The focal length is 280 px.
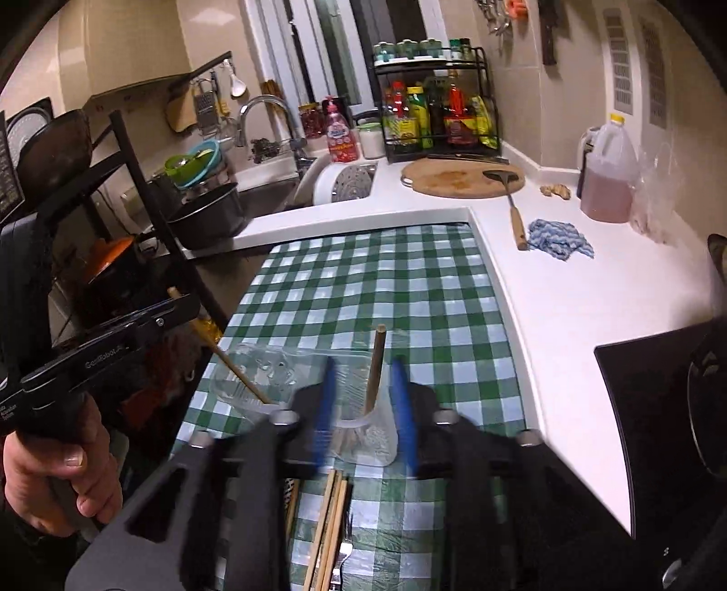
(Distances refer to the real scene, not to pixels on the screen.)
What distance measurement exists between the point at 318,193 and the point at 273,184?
1.462ft

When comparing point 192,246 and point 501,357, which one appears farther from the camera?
point 192,246

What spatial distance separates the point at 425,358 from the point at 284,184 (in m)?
0.94

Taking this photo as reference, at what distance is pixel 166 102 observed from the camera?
83.7cm

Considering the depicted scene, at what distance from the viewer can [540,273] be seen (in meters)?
0.36

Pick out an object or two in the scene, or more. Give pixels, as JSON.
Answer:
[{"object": "clear plastic holder", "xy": [363, 437]}]

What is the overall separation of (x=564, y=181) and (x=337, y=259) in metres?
0.62

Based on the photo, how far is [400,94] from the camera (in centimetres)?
74.6

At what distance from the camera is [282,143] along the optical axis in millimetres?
916

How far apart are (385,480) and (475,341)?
22.3 centimetres

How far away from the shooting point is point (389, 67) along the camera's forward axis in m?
0.70

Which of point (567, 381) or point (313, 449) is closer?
point (313, 449)

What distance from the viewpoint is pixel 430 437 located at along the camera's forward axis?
0.07 metres

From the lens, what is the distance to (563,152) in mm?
504

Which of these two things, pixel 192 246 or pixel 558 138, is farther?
pixel 192 246

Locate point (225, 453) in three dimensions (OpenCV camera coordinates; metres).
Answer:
(-0.042, 0.047, 0.067)

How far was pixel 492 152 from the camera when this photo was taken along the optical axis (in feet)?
2.60

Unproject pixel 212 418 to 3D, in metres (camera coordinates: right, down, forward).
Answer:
(-0.228, 0.182, 0.350)
